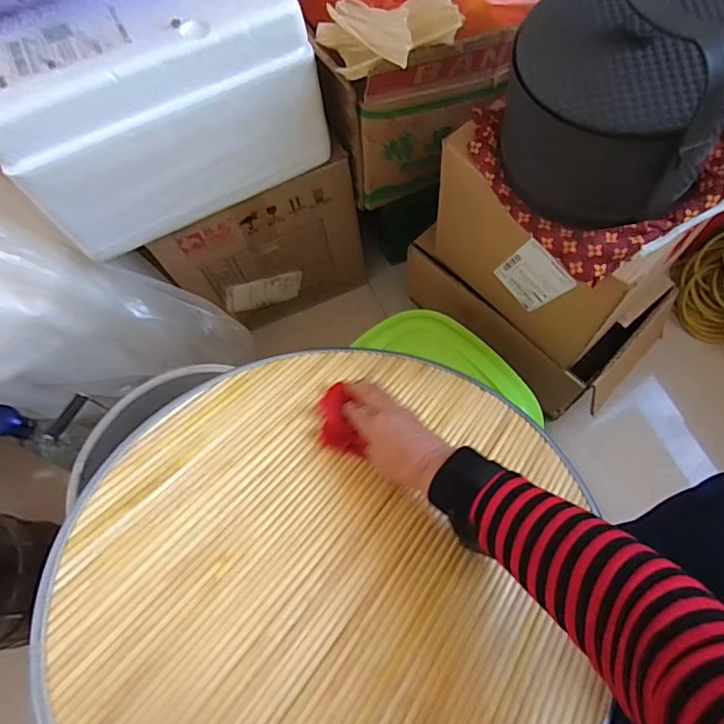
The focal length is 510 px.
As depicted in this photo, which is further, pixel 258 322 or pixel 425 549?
pixel 258 322

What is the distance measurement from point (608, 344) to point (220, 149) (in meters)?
0.608

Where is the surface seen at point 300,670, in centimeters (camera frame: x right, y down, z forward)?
(-4.8, 25.8, 43.6)

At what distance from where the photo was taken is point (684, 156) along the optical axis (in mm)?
425

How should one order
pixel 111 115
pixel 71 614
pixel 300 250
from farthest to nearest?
pixel 300 250
pixel 111 115
pixel 71 614

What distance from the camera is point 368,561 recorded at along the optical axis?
50.6cm

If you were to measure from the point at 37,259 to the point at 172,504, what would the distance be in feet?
1.143

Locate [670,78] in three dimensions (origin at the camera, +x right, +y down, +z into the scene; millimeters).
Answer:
(265, -241, 411)

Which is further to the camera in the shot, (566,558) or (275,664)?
(275,664)

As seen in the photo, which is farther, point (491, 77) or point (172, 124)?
point (491, 77)

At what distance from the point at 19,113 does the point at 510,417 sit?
0.599 metres

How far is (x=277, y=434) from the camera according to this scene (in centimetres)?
60.0

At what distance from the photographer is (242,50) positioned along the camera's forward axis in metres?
0.553

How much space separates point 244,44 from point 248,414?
1.296 feet

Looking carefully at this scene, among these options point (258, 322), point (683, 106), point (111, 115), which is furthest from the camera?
point (258, 322)

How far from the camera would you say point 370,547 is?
0.516 meters

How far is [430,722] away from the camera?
0.416 metres

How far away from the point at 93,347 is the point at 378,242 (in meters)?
0.532

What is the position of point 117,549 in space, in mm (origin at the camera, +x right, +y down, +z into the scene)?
(-219, 173, 498)

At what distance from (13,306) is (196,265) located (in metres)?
0.227

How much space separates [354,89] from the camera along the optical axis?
628mm

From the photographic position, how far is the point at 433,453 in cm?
48.9

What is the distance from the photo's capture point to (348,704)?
0.422 meters
